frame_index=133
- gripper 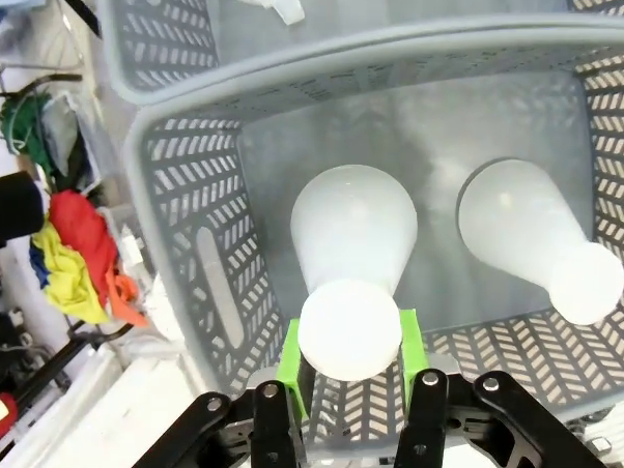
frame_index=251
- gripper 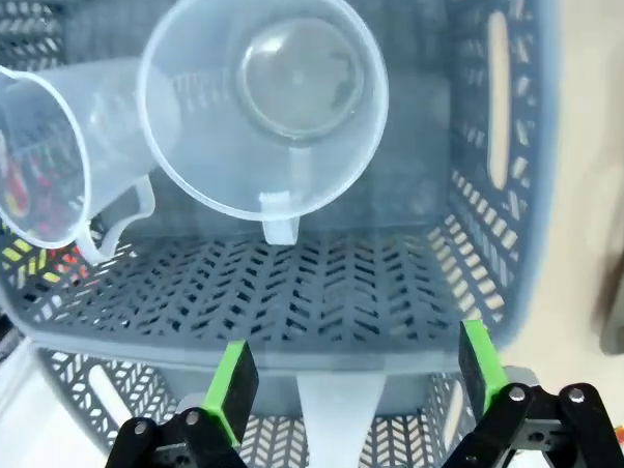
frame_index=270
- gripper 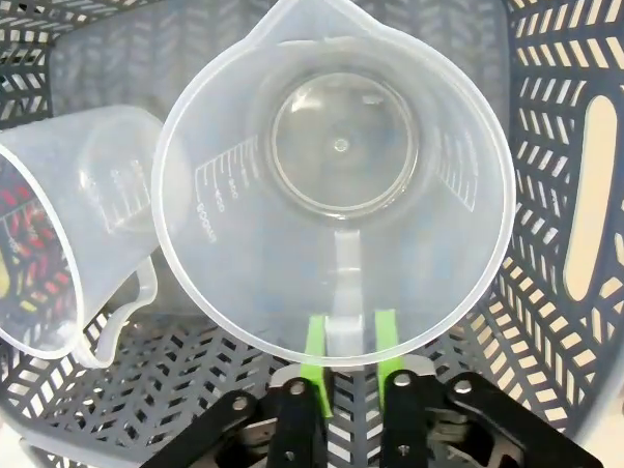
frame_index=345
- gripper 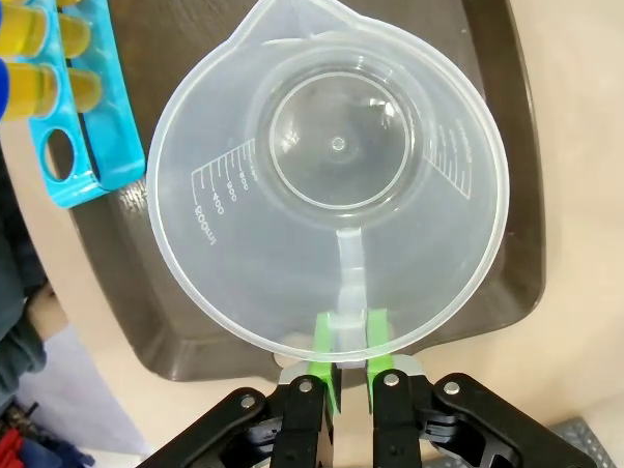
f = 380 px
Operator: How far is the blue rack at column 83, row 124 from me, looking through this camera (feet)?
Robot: Depth: 0.6 feet.
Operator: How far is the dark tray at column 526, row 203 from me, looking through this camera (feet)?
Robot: Roughly 0.7 feet.
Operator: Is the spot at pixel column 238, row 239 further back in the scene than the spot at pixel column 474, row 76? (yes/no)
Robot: no
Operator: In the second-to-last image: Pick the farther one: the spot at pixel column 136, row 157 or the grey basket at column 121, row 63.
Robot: The grey basket at column 121, row 63 is more distant.
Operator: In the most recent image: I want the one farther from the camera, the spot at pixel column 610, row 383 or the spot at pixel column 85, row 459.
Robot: The spot at pixel column 85, row 459 is more distant.
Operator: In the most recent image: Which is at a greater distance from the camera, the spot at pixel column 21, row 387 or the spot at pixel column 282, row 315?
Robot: It's the spot at pixel column 21, row 387.
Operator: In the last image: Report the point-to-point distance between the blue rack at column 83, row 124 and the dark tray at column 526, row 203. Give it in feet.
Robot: It's about 0.8 feet.
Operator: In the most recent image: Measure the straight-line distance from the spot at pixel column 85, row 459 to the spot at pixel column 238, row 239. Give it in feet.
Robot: Around 9.1 feet, point to point.
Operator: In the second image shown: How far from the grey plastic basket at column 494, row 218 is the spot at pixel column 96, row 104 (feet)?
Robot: Close to 0.7 feet.
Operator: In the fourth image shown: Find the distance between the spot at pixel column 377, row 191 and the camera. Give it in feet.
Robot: Around 0.7 feet.
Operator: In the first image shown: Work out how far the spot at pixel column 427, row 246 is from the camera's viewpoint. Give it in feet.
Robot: 0.9 feet.
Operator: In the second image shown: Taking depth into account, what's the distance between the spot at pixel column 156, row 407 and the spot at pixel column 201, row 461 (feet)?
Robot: Roughly 1.1 feet in a straight line.
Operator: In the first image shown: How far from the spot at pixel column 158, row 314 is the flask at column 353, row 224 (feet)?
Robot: Around 4.4 feet, point to point.
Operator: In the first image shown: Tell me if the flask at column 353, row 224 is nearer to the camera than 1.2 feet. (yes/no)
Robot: yes
